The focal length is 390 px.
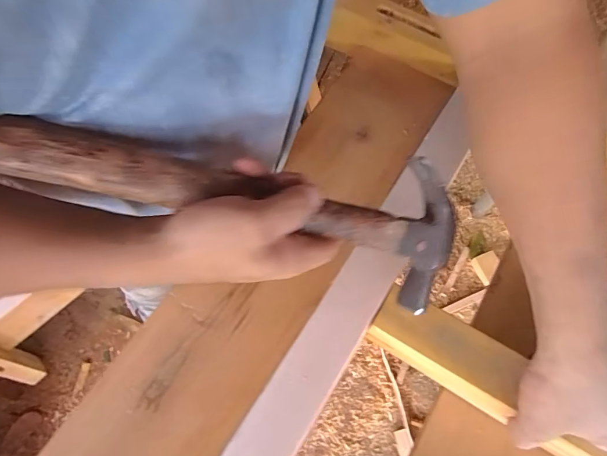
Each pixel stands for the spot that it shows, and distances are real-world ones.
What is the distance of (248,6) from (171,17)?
1.81 inches

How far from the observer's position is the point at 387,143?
49.0 centimetres

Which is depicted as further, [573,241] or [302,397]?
[302,397]

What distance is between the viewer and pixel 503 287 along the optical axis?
45.9cm

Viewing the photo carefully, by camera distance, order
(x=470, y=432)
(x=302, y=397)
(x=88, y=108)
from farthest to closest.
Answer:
(x=470, y=432) → (x=302, y=397) → (x=88, y=108)

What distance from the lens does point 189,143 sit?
316 millimetres

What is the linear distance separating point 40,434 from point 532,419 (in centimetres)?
137.7

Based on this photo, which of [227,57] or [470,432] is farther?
[470,432]

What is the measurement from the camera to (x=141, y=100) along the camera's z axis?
262 millimetres

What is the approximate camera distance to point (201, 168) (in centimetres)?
27.8

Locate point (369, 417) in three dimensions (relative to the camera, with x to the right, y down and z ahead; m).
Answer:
(0.201, 0.572, 1.165)

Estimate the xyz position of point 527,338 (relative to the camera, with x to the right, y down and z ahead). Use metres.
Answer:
(0.251, 0.123, 0.423)

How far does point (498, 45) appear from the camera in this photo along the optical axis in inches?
9.95

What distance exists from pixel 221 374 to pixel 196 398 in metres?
0.031

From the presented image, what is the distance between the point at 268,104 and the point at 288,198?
9.2 cm

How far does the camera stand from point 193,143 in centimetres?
31.7

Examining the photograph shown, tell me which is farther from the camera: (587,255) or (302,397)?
(302,397)

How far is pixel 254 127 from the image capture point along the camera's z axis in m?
0.330

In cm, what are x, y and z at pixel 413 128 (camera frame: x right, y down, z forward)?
(14.4, -12.9, 50.0)

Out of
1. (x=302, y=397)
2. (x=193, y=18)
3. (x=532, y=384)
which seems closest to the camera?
(x=193, y=18)

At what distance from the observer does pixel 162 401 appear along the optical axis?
38.9 cm

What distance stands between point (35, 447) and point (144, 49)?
54.04 inches

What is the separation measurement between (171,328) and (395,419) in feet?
3.174
